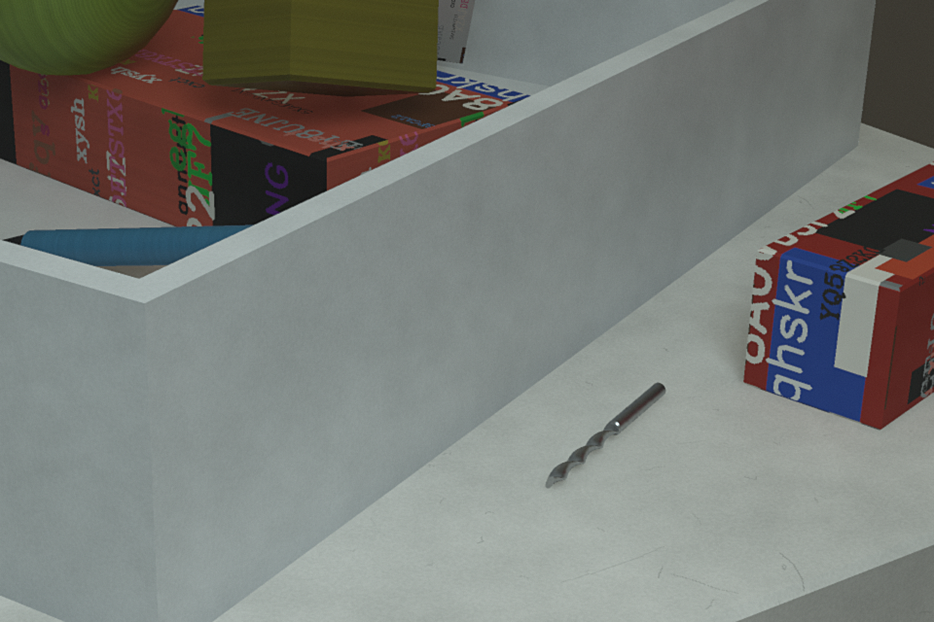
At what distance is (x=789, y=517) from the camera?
0.403 m

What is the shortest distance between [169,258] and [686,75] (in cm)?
15.4

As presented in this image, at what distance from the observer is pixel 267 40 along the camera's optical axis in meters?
0.496

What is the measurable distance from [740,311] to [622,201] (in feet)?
0.179

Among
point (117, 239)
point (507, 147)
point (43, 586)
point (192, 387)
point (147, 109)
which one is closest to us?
point (192, 387)

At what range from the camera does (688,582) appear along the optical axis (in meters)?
0.376

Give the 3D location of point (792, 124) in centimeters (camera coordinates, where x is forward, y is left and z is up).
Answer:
(59.3, -10.8, 6.2)

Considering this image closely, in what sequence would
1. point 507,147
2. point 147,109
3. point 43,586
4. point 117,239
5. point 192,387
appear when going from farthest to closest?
point 147,109 > point 117,239 > point 507,147 > point 43,586 > point 192,387

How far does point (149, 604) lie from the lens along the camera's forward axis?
34.0cm

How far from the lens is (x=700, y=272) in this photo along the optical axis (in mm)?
539

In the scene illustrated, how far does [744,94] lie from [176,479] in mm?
273

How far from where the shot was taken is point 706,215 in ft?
1.782

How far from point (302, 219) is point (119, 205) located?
8.96 inches

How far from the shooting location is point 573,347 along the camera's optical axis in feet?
1.572

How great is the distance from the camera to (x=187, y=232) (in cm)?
49.2

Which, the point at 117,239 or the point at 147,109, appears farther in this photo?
the point at 147,109

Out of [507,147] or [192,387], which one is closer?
[192,387]

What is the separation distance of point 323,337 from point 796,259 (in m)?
0.138

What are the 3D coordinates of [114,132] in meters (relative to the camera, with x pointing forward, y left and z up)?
(0.559, 0.111, 0.056)

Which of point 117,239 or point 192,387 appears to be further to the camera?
point 117,239

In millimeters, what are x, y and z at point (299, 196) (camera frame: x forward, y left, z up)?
(509, 48, 33)

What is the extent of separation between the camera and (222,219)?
53.5cm

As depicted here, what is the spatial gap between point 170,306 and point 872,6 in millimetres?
390
